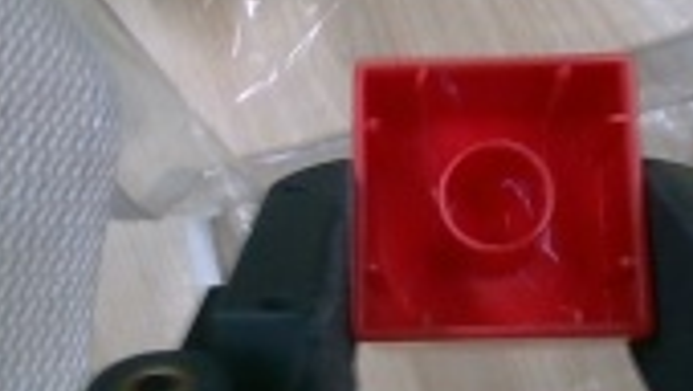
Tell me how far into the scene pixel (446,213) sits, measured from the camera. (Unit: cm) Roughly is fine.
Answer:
~10 cm.
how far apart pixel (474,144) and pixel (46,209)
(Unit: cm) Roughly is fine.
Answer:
~7 cm.
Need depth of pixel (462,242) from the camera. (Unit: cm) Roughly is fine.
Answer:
~9 cm.
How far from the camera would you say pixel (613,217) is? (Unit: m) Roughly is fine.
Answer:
~0.10 m.
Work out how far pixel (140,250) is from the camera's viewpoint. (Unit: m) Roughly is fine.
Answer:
~0.28 m.
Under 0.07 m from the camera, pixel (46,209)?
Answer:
No.
